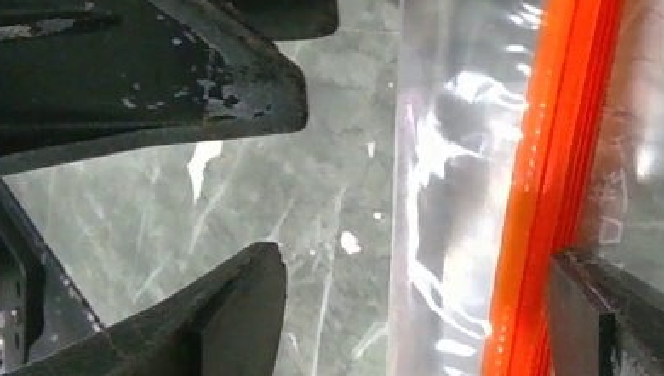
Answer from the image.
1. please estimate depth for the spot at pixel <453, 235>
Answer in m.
0.176
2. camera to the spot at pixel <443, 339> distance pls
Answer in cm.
18.3
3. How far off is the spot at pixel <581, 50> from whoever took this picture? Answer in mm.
130
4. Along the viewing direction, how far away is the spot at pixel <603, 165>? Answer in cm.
14.0
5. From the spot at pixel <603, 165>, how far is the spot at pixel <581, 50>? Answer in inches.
1.0
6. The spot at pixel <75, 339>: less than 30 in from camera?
Yes.
